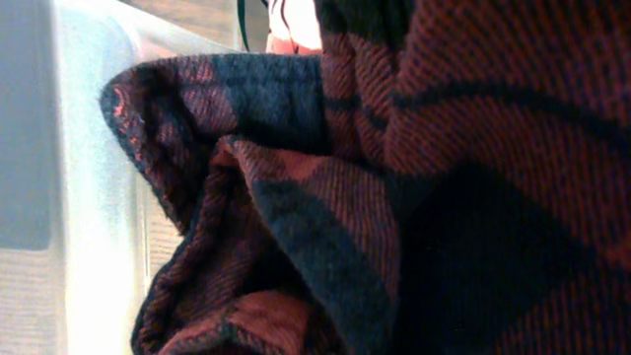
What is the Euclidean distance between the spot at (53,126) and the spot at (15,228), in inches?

About 2.2 inches

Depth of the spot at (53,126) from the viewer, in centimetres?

About 15.2 centimetres

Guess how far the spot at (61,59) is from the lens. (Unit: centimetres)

About 14.7 centimetres

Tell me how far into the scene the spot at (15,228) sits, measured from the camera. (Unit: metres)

About 0.160 metres

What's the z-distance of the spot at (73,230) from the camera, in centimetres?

About 16.2 centimetres

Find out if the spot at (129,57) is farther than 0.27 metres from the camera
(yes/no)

No

